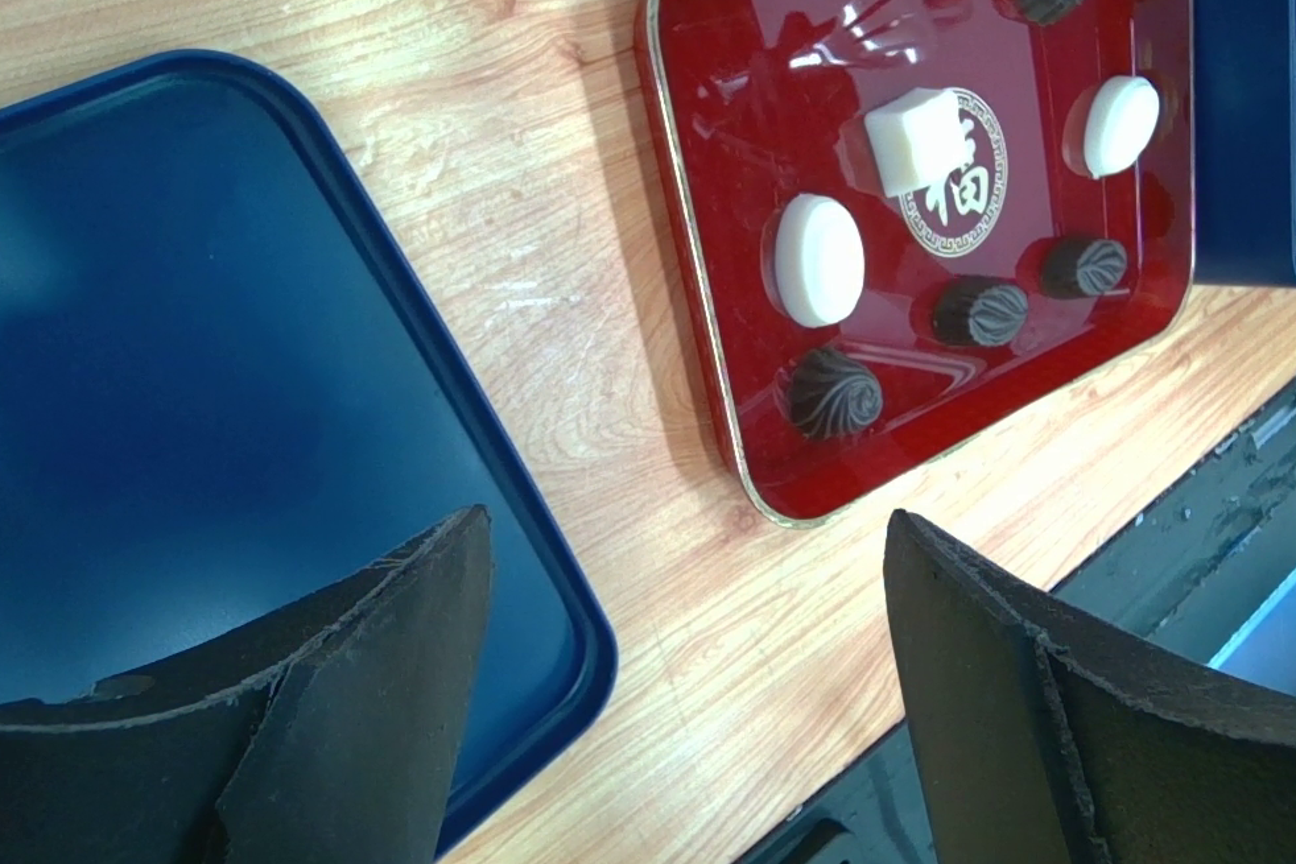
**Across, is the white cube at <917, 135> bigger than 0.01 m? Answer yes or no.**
yes

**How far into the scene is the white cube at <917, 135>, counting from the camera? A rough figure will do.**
0.26 m

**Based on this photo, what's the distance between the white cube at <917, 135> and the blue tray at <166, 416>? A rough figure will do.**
0.21 m

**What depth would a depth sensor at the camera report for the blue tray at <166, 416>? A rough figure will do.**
0.18 m

